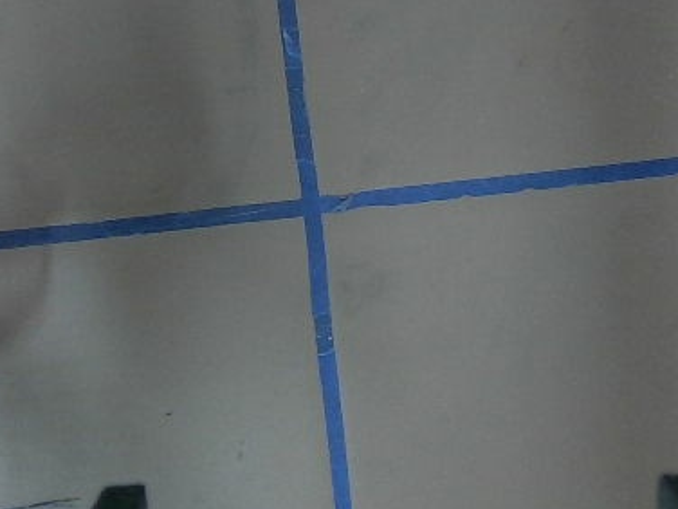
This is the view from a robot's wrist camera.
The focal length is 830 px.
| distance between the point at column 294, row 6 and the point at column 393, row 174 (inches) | 4.2 |
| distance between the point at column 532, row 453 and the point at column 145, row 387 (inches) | 9.0 |
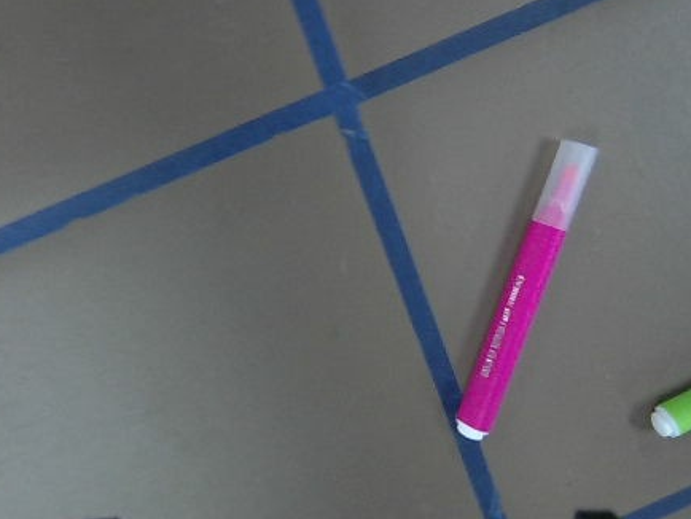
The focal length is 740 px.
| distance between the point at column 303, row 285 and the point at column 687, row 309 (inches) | 6.9 |
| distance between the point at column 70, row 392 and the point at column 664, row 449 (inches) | 10.7 |
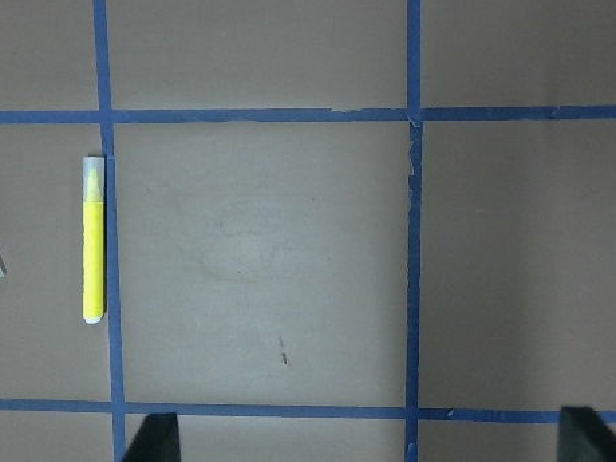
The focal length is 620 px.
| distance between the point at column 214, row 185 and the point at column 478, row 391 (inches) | 10.5 |
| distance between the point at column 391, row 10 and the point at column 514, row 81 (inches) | 4.2 |
